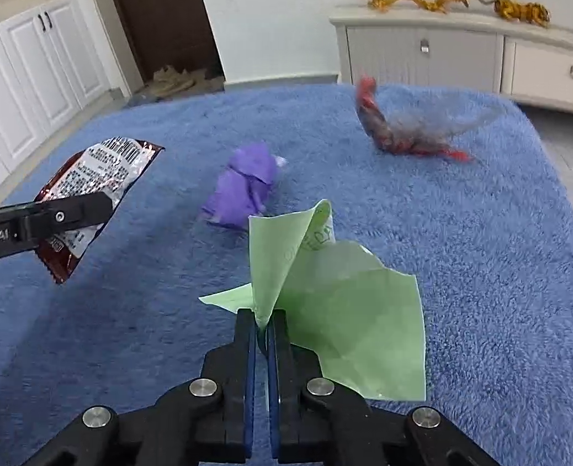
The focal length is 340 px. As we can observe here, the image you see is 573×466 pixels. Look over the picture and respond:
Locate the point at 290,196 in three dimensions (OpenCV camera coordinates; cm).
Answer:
(0.3, -2.4, 22.8)

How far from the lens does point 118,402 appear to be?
0.139 metres

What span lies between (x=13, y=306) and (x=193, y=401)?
0.227 meters

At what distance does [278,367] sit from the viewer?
0.086 metres

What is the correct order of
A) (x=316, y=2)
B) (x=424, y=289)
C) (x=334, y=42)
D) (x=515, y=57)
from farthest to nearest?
(x=334, y=42), (x=316, y=2), (x=515, y=57), (x=424, y=289)

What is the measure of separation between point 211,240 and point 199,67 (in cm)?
229.4

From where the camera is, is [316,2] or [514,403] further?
[316,2]

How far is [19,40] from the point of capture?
51.65 inches

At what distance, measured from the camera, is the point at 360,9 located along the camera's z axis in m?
1.070

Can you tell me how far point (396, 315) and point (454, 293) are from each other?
0.054 metres

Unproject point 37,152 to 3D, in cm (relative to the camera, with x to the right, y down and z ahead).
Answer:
(-152.3, -49.8, 164.2)

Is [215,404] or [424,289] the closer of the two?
[215,404]

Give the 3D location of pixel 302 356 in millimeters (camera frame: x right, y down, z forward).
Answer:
(5, 35, 94)

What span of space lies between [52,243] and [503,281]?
9.61 inches

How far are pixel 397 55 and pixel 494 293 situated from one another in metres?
1.127

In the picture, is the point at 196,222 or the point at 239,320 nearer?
the point at 239,320

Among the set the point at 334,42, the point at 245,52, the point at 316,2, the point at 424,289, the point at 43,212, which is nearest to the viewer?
the point at 43,212

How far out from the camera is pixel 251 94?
364 millimetres

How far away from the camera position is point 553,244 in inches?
6.27

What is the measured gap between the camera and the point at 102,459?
5.0 centimetres

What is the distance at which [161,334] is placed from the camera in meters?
0.167

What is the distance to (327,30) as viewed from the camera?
4.198 ft
